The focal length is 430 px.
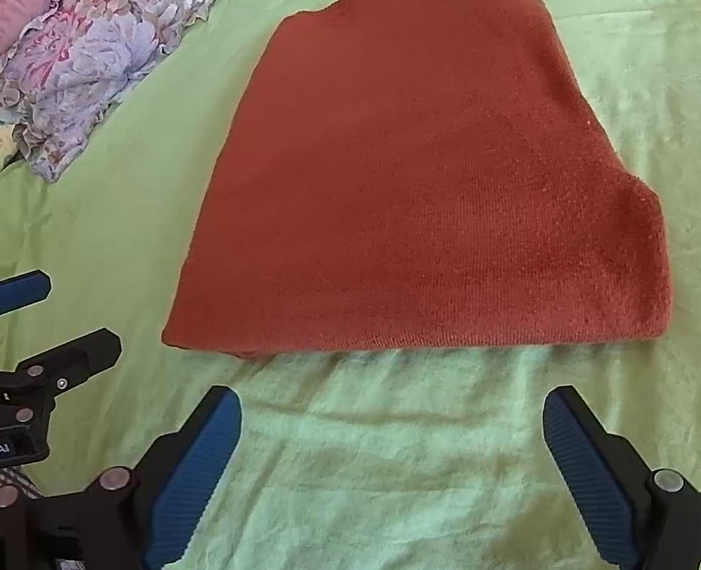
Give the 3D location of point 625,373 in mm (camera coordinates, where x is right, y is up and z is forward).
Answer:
(111, -37, 149)

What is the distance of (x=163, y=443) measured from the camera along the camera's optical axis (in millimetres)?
87

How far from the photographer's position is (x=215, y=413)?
0.333 feet

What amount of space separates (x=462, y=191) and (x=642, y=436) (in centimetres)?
12.8

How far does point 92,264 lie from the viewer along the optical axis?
0.34 metres

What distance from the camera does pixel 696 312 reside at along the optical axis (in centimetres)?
14.0

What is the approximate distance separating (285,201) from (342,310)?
0.07 m

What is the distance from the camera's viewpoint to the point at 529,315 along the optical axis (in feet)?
0.49

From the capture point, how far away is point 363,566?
0.508 feet

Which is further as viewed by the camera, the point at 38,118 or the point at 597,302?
the point at 38,118

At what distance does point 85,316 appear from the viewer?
307 mm

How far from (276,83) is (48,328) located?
0.29 meters

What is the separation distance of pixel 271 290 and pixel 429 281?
0.07 m

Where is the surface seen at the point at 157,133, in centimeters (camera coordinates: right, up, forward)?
(-20.5, 15.6, 40.3)

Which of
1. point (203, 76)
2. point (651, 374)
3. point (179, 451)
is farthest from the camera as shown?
point (203, 76)

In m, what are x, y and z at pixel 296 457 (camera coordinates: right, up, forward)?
(-0.026, -0.080, 0.189)

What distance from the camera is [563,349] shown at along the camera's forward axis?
16.9cm

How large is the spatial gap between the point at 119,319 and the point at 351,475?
20.9 centimetres

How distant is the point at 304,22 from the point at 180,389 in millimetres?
312

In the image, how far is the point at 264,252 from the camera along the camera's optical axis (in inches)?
8.11

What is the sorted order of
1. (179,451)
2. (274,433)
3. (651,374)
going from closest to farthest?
(179,451) → (651,374) → (274,433)

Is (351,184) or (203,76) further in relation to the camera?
(203,76)

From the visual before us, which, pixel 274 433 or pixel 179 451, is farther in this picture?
pixel 274 433
